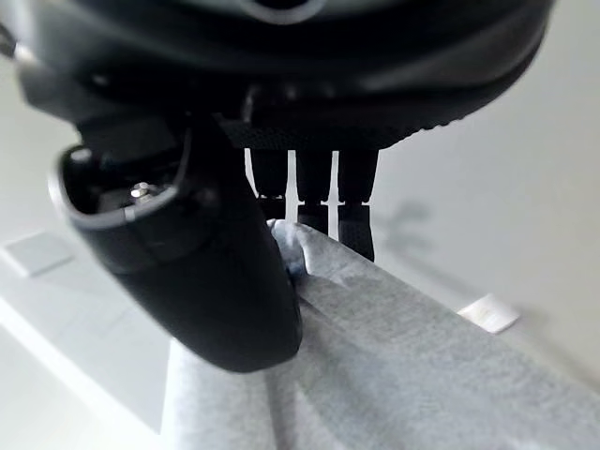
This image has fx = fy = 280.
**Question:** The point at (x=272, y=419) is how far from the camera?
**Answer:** Somewhere near 89 mm.

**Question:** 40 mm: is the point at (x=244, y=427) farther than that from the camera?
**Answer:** Yep

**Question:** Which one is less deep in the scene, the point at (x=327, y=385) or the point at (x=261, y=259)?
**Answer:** That's the point at (x=261, y=259).

